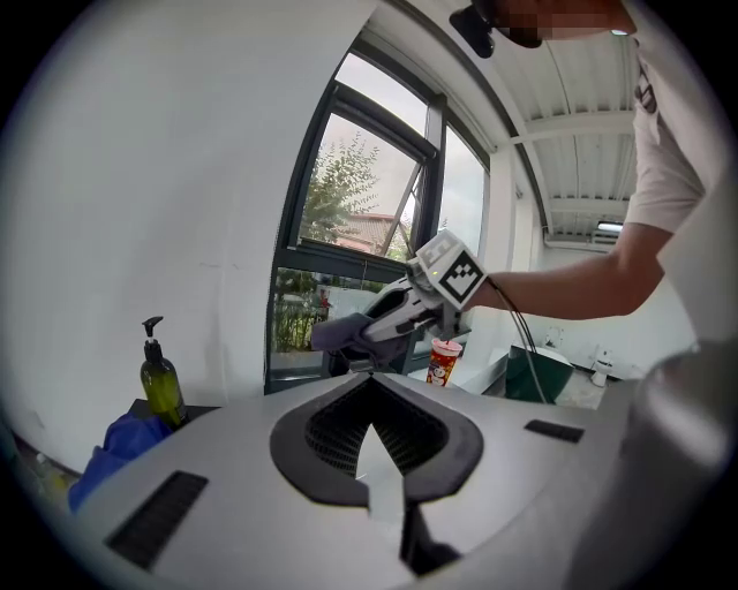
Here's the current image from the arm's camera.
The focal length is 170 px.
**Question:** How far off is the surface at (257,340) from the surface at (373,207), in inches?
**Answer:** Roughly 30.9 in.

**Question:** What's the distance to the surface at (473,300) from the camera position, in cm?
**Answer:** 25.7 cm.

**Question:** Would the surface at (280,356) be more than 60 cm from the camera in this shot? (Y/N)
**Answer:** Y.

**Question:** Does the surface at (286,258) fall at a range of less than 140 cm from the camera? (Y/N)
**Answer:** Y.

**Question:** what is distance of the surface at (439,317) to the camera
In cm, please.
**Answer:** Its depth is about 23.2 cm.

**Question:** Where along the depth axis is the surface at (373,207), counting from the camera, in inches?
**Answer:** Maybe 33.4 in.

